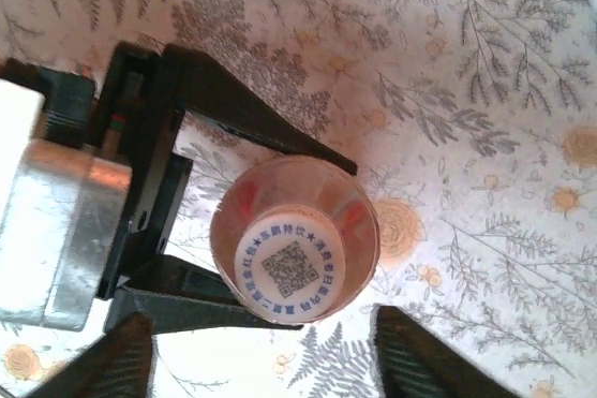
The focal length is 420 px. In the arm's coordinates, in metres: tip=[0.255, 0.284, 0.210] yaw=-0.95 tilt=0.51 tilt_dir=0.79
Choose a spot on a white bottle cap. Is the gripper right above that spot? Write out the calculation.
White bottle cap: at (290, 252)
Where the gripper would land: (268, 314)
Offset right in the image: about 0.006 m
Offset up in the image: about 0.017 m
Image right, in the arm's axes = (cos(yaw), sin(yaw)) = (cos(-0.95), sin(-0.95)) = (0.582, -0.813)
Image up, in the arm's axes = (-sin(yaw), cos(yaw)) = (0.813, 0.582)
Move = offset right * image right + offset up * image up = 0.006 * (0.582, -0.813) + 0.017 * (0.813, 0.582) = (0.017, 0.005) m
Goal = tip + move = (0.255, 0.284) + (0.017, 0.005) = (0.272, 0.289) m
Length of the move = sqrt(0.017^2 + 0.005^2) = 0.018 m
Lined up (within 0.02 m)? 0.018 < 0.02, so yes
